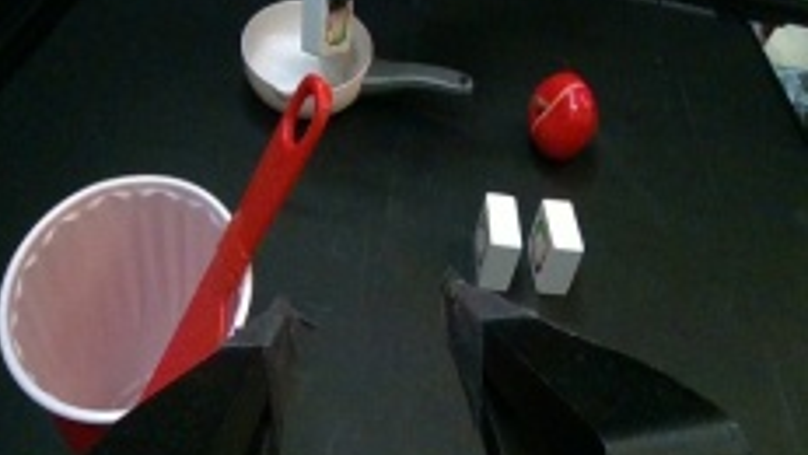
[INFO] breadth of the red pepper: 5.3 cm
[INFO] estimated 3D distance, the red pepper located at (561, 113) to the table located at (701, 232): 13.7 cm
